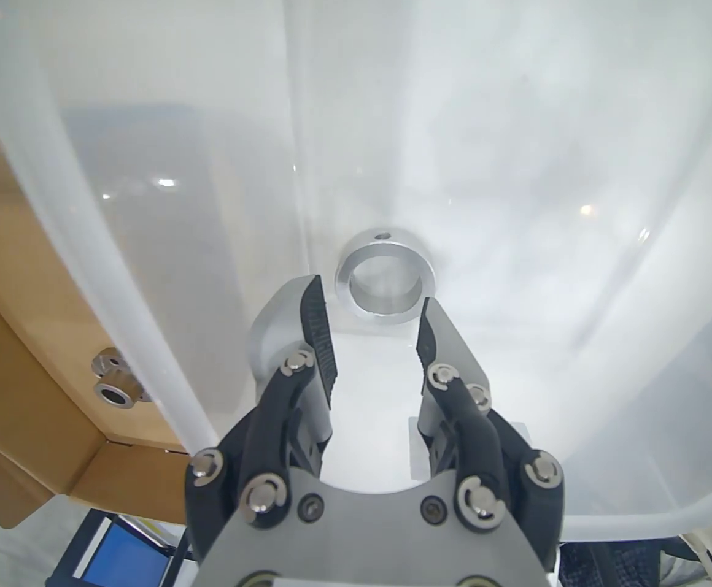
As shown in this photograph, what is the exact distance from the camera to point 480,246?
147mm

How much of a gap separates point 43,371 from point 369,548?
33.8 cm

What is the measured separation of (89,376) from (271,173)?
251mm

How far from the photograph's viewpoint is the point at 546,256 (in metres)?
0.15

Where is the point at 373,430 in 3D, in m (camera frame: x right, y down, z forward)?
(0.016, 0.124, 0.261)

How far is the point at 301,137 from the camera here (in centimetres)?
12.3

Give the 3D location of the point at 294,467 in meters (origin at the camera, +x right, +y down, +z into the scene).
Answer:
(-0.016, 0.044, 0.072)

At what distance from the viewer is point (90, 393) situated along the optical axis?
25.4cm

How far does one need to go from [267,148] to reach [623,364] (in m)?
0.25

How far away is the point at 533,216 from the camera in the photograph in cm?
13.6

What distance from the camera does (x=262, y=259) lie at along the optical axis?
0.515 ft

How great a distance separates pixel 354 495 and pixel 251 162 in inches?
5.05

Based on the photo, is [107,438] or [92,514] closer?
[107,438]

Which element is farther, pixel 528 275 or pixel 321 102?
pixel 528 275

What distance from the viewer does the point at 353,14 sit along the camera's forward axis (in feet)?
0.33

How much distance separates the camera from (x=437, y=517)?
0.06 metres

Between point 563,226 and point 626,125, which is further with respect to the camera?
point 563,226
